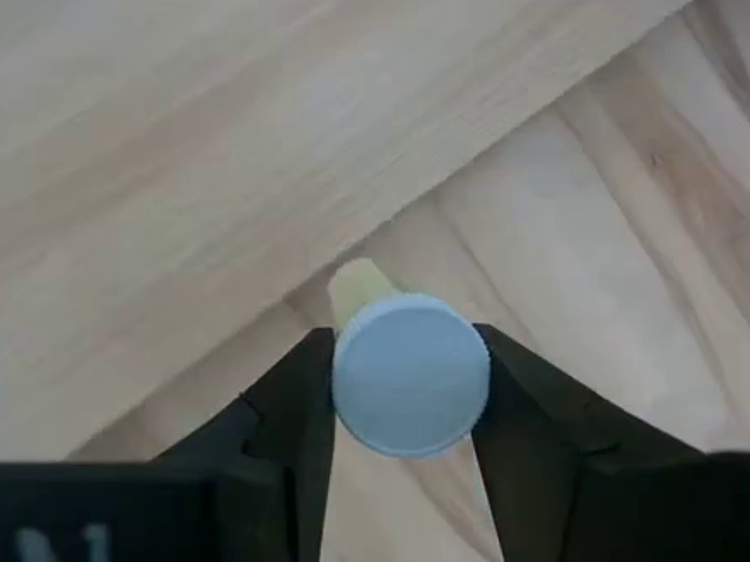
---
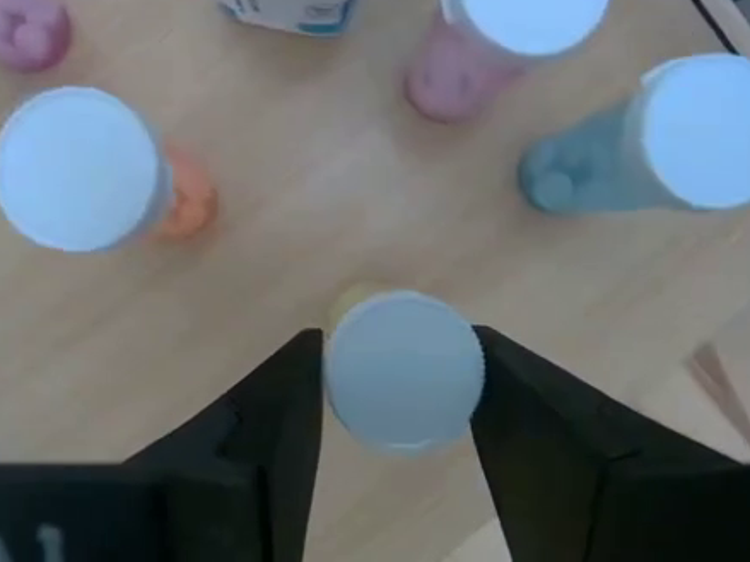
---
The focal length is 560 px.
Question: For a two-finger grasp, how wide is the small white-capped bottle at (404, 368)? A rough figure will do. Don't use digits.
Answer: Twenty-six millimetres

